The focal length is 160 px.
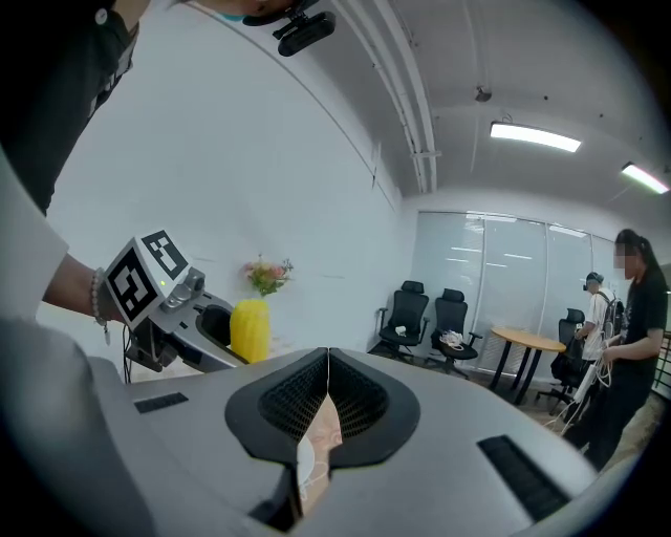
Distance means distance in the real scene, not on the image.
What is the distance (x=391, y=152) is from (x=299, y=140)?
1794 millimetres

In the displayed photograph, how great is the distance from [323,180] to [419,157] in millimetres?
1519

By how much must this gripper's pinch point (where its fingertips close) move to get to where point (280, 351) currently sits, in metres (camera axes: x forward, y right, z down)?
(0.458, -0.207, 0.275)

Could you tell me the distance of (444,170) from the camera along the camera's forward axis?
6.930 feet

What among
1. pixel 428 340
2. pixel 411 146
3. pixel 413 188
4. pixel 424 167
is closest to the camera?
pixel 411 146

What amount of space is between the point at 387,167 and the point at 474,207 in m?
1.512

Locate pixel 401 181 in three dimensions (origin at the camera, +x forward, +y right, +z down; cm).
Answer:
(233.3, 110.9, -145.2)

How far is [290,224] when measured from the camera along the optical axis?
759mm

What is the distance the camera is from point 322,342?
1.101m

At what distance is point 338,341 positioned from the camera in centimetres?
129.9

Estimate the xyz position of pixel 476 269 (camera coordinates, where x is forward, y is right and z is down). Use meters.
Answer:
(1.824, 2.040, 0.002)

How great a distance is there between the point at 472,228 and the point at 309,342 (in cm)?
263.7

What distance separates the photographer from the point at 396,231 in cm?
230.0

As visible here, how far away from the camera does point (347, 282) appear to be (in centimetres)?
129.1

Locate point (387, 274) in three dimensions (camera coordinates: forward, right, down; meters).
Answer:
(2.156, 0.743, 0.077)

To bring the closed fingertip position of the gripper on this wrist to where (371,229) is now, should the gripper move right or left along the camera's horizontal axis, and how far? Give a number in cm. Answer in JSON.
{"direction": "right", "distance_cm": 38.0}

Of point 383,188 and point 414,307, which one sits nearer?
point 383,188

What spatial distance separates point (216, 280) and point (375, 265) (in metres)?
1.544

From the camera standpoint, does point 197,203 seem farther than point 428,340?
No

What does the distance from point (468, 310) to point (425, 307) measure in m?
0.663

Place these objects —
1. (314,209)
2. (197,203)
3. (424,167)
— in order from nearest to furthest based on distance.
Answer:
1. (197,203)
2. (314,209)
3. (424,167)

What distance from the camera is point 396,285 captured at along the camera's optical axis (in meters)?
2.406

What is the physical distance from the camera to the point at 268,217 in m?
0.654

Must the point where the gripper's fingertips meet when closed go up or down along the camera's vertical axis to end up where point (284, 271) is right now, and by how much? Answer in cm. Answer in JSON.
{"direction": "up", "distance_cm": 4.4}

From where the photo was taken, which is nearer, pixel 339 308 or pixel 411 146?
pixel 339 308

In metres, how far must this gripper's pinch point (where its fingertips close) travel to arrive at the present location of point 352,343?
1.644

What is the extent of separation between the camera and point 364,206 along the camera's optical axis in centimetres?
136.2
